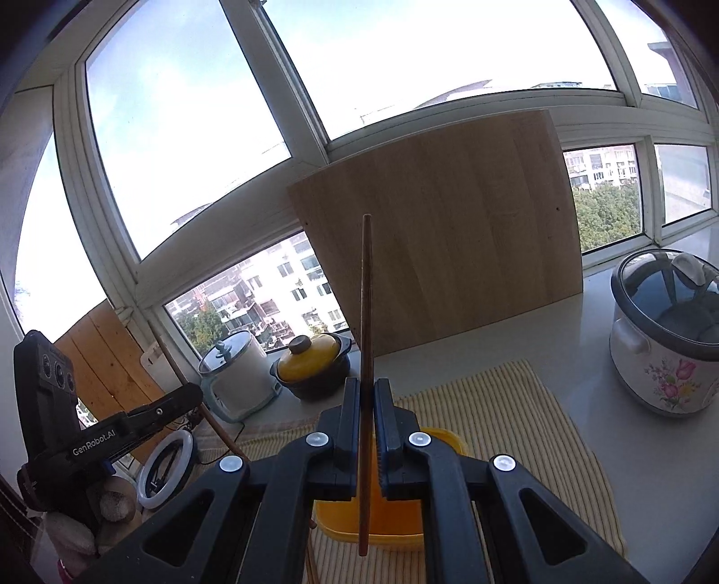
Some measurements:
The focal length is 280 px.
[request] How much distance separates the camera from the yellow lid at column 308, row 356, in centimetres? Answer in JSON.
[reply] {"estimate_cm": 55.4}
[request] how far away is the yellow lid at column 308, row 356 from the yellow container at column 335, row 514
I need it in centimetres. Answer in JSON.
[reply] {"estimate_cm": 36.6}
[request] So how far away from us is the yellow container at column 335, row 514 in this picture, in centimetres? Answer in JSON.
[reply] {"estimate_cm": 21.3}
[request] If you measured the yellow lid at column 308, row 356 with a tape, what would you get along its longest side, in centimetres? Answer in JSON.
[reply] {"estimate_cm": 14.0}
